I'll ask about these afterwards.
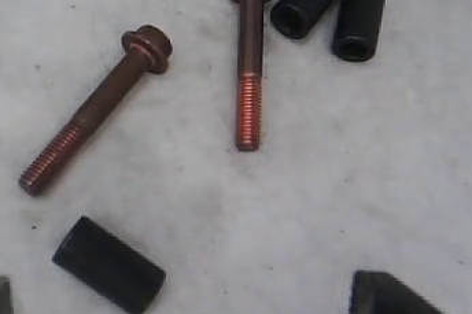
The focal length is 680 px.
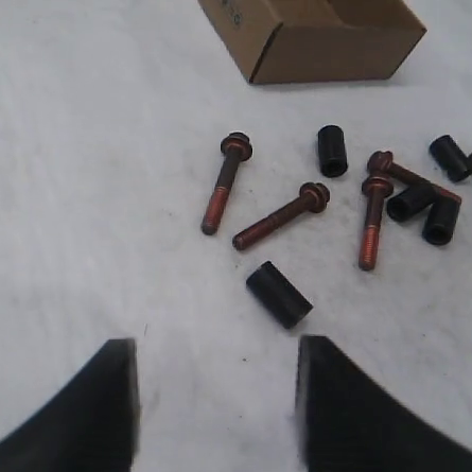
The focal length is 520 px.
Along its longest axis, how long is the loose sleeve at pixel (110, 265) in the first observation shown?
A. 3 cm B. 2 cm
A
